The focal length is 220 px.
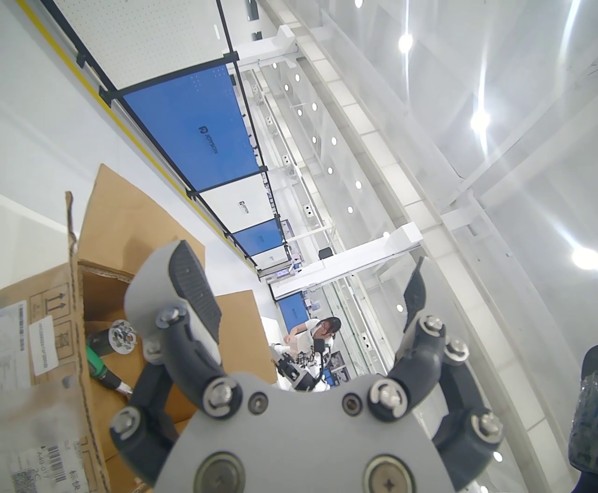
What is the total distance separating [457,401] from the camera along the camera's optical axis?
0.07 metres

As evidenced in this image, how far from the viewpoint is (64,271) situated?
0.21 m

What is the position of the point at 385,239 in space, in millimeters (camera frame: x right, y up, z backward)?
(2089, 166, -5787)

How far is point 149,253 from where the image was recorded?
0.32 metres

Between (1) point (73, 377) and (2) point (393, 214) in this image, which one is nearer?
(1) point (73, 377)

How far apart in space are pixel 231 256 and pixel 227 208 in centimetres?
105.2

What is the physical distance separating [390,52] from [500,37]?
2.38 m

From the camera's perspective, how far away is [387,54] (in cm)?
481.3

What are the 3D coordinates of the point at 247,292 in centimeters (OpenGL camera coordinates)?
(-14.0, -11.5, -55.3)

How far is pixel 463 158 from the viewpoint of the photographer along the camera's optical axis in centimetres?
422.1

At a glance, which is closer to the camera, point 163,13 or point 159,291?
point 159,291

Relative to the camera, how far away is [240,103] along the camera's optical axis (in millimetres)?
2171

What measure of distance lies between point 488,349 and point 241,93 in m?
6.00

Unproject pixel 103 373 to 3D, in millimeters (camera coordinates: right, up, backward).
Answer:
(-319, -202, -331)

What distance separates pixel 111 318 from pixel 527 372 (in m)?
6.59

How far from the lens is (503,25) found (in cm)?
280.1

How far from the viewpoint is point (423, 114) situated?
182.69 inches

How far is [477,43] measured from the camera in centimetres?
325.6

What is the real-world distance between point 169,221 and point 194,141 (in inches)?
95.71

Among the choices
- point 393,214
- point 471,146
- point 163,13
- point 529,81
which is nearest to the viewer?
point 163,13

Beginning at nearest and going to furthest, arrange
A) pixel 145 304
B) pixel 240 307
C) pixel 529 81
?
pixel 145 304 < pixel 240 307 < pixel 529 81

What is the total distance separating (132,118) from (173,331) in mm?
2680

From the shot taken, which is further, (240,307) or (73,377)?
(240,307)
